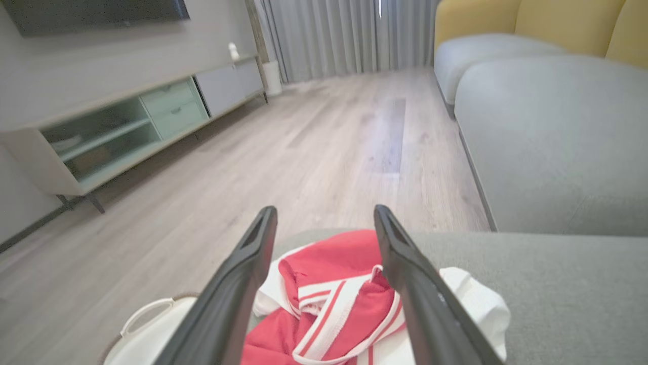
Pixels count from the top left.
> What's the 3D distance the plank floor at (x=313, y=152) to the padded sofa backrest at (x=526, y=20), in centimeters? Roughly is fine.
around 188 centimeters
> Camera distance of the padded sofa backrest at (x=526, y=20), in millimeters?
around 1732 millimeters
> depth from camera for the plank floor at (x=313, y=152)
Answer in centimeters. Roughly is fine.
around 148 centimeters
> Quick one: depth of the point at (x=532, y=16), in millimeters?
around 1632 millimeters
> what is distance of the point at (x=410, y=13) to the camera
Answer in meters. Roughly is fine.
around 2.80 meters
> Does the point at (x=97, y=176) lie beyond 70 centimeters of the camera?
yes
